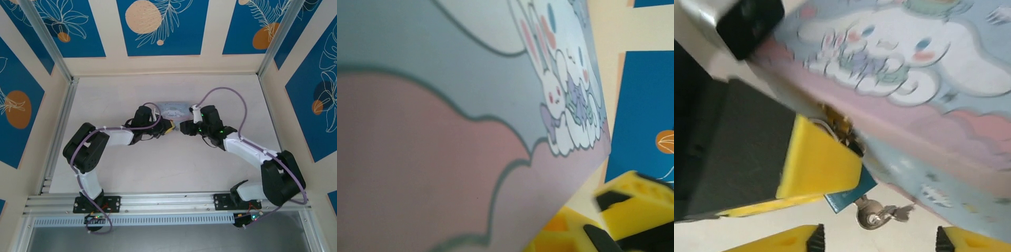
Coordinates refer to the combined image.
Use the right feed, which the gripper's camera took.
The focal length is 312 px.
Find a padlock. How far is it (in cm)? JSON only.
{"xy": [849, 197], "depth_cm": 14.8}
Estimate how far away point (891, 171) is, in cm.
15.5
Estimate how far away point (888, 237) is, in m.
0.217
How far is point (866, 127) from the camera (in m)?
0.131
